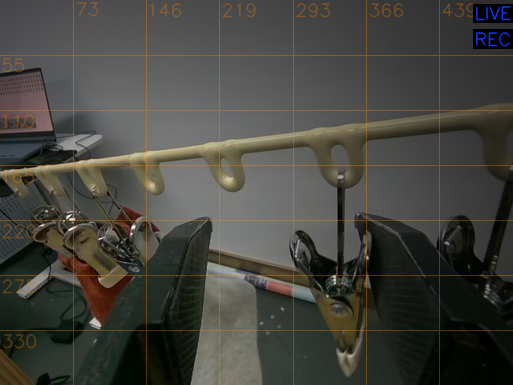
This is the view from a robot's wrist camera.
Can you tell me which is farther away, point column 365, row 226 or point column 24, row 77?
point column 24, row 77

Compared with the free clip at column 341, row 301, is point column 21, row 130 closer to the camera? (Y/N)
N

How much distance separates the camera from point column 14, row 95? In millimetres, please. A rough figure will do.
1017

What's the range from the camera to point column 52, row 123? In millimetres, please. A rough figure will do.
1000

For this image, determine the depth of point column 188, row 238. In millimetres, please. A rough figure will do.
81

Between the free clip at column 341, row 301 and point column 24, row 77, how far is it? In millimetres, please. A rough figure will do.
1247

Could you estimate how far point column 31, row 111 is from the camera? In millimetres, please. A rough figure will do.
1012

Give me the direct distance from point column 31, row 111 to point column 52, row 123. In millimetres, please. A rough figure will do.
91

